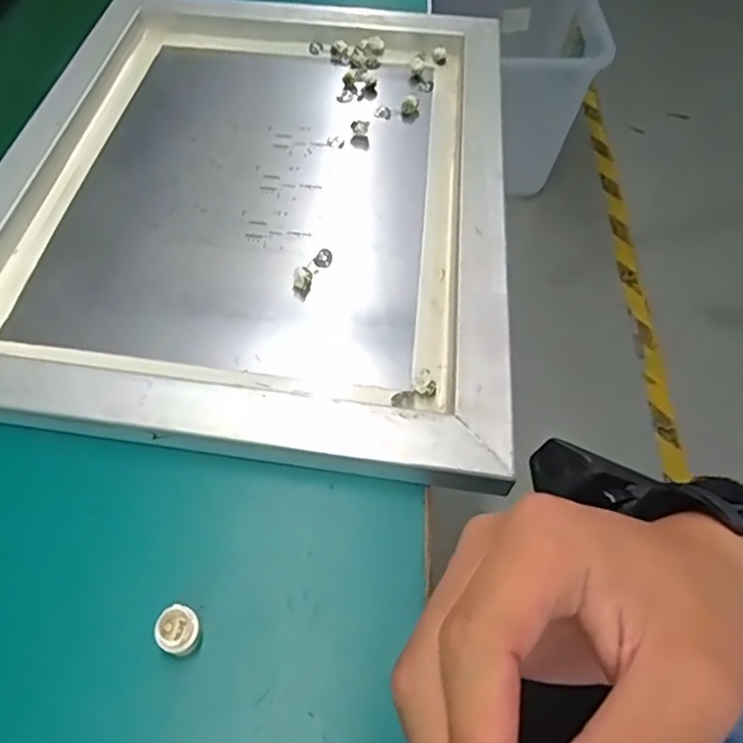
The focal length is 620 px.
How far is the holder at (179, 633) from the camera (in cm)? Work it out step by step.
Opposite edges: (177, 603), (177, 657)
Actual span: about 2.8 cm
Span in the image = 657 - 603 = 54 px
Depth = focal length * actual span / span in the image = 620 * 2.8 / 54 = 32.1 cm
